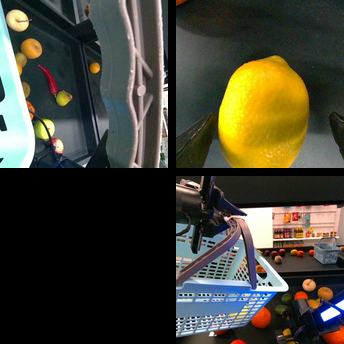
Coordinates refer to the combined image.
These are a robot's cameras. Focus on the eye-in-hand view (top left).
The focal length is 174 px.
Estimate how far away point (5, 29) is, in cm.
19.8
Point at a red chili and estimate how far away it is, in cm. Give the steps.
Position in the image: (48, 79)
Endpoints: (42, 65), (56, 93)
Apparent size = √((56 - 42)² + (93 - 65)²) = 31 px
Actual size ≈ 13.8 cm
Depth = focal length · actual size / apparent size = 174 · 13.8 / 31 = 77.5 cm
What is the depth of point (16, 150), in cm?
22.6
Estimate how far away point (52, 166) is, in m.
0.340
